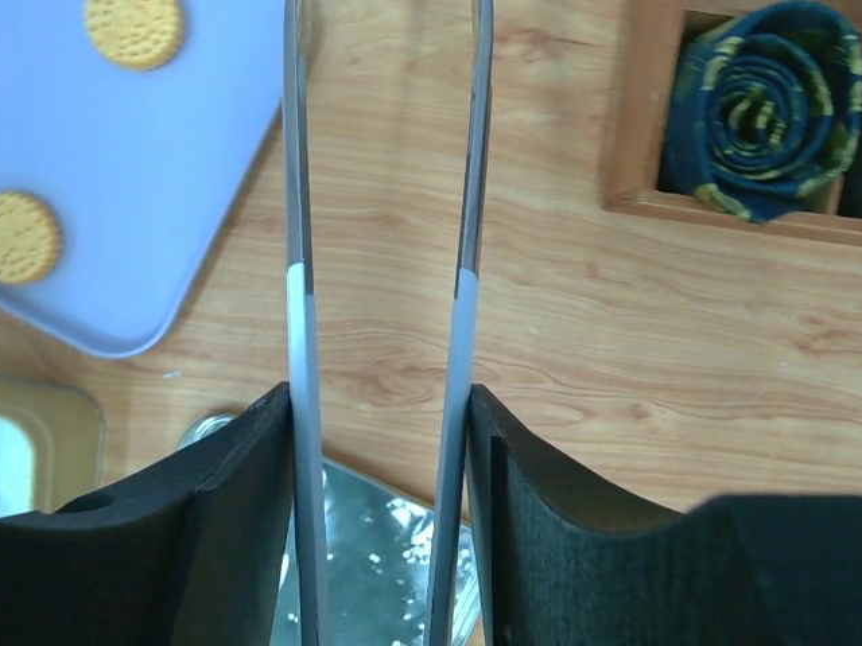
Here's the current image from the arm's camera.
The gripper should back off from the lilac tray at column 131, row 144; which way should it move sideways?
right
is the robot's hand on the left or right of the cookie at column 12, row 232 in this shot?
right
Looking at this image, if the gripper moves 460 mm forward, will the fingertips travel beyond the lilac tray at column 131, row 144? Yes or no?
yes
